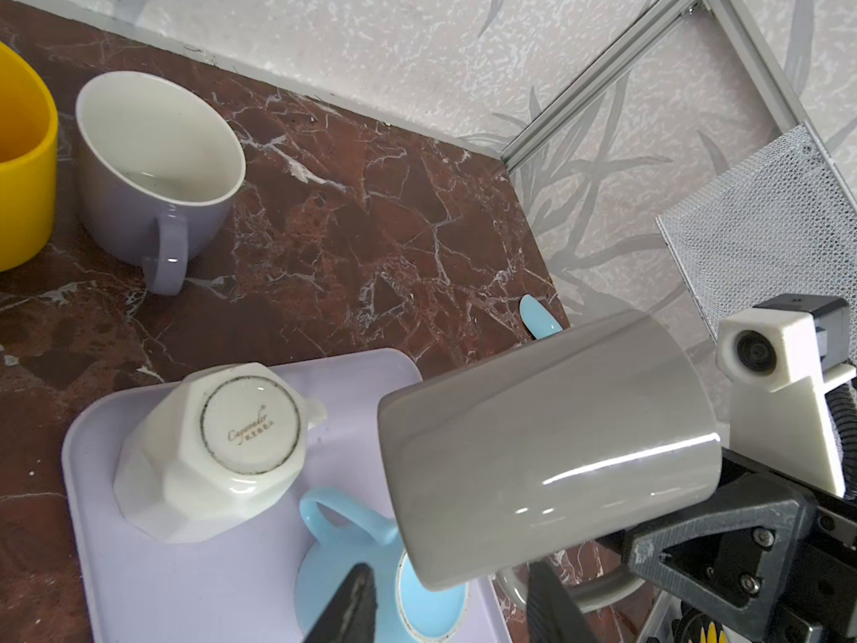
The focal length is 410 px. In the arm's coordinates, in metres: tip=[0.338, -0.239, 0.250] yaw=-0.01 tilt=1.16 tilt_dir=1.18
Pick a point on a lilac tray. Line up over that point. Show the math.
Lilac tray: pixel (197, 637)
Where the gripper would land: (190, 616)
Gap right in the image ≈ 0.007 m
Gap up in the image ≈ -0.010 m
Image right, in the arm's axes = (cos(yaw), sin(yaw)) = (cos(-0.01), sin(-0.01)) = (1.000, -0.010)
Image up, in the arm's axes = (-sin(yaw), cos(yaw)) = (0.010, 1.000)
Move = gap right × image right + gap up × image up = 0.007 × (1.000, -0.010) + (-0.010) × (0.010, 1.000) = (0.007, -0.010) m
New position = tip + move = (0.338, -0.239) + (0.007, -0.010) = (0.345, -0.249) m
Length of the move = √(0.007² + (-0.010)²) = 0.012 m
Lined up already (within 0.02 m)? 0.012 < 0.02, so yes
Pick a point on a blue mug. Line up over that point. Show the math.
Blue mug: pixel (418, 616)
Where the gripper would land: (190, 616)
Gap right in the image ≈ 0.094 m
Gap up in the image ≈ -0.002 m
Image right, in the arm's axes = (cos(yaw), sin(yaw)) = (cos(-0.01), sin(-0.01)) = (1.000, -0.010)
Image up, in the arm's axes = (-sin(yaw), cos(yaw)) = (0.010, 1.000)
Move = gap right × image right + gap up × image up = 0.094 × (1.000, -0.010) + (-0.002) × (0.010, 1.000) = (0.094, -0.003) m
New position = tip + move = (0.338, -0.239) + (0.094, -0.003) = (0.432, -0.242) m
Length of the move = √(0.094² + (-0.003)²) = 0.094 m
Lined up already (within 0.02 m)? 0.094 ≥ 0.02, so no
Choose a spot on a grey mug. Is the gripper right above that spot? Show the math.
Grey mug: pixel (160, 155)
Where the gripper would land: (190, 616)
Gap right in the image ≈ -0.105 m
Gap up in the image ≈ 0.255 m
Image right, in the arm's axes = (cos(yaw), sin(yaw)) = (cos(-0.01), sin(-0.01)) = (1.000, -0.010)
Image up, in the arm's axes = (-sin(yaw), cos(yaw)) = (0.010, 1.000)
Move = gap right × image right + gap up × image up = -0.105 × (1.000, -0.010) + 0.255 × (0.010, 1.000) = (-0.102, 0.256) m
New position = tip + move = (0.338, -0.239) + (-0.102, 0.256) = (0.236, 0.017) m
Length of the move = √((-0.102)² + 0.256²) = 0.276 m
Lined up (within 0.02 m)? 0.276 ≥ 0.02, so no
